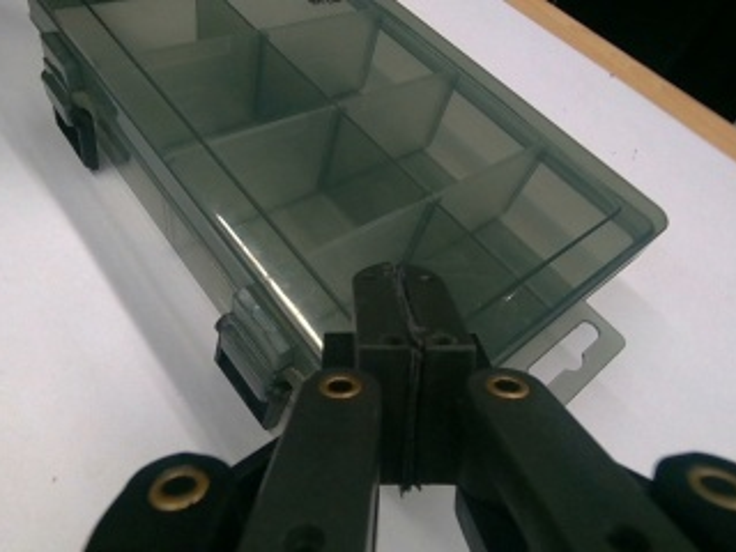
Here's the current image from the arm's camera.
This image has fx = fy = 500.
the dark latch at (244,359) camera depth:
12.3 cm.
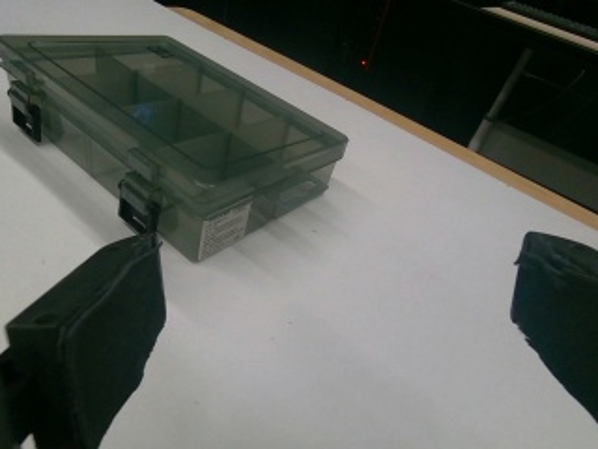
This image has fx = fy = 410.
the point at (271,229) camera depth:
25.8 cm.
